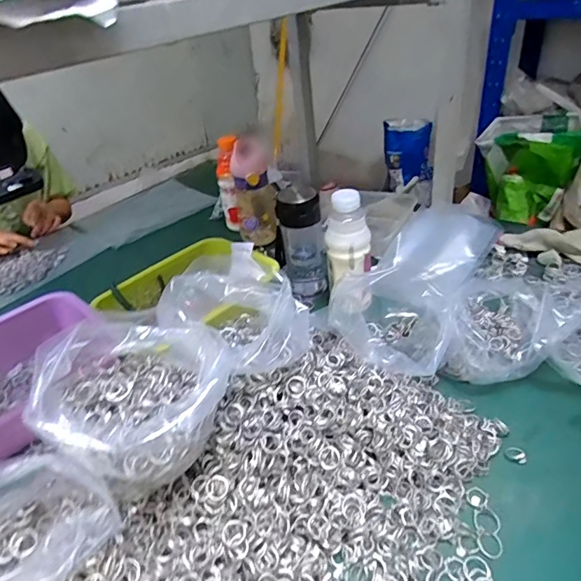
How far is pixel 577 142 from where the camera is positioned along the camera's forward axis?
155.6 cm

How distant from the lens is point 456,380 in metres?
0.60

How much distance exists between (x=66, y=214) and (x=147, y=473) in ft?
3.64

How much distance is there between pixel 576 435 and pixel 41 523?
55.8 cm

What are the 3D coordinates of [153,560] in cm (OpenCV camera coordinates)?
(-11.9, 23.5, 40.5)

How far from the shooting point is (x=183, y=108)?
7.447 ft

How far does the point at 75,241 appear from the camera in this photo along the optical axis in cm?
104.6

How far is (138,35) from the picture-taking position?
0.36 meters

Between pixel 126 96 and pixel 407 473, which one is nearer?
pixel 407 473

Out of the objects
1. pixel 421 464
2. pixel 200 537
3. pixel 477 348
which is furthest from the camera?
pixel 477 348

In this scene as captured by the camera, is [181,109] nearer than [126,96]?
No

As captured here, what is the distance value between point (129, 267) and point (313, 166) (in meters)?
0.48

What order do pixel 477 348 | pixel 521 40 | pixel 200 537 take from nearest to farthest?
pixel 200 537 < pixel 477 348 < pixel 521 40

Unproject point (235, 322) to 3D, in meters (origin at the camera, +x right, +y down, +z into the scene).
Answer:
(-0.074, 0.043, 0.622)

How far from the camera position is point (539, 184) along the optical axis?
1.59 metres

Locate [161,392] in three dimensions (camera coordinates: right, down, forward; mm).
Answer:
(-116, 91, 416)

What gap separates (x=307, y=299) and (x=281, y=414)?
1.034 feet

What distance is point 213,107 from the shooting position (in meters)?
2.39

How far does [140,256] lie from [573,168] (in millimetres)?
1461

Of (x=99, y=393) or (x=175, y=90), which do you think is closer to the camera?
(x=99, y=393)

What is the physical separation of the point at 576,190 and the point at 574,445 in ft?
4.06

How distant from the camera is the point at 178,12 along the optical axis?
1.240 ft

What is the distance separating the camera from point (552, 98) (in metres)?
1.74
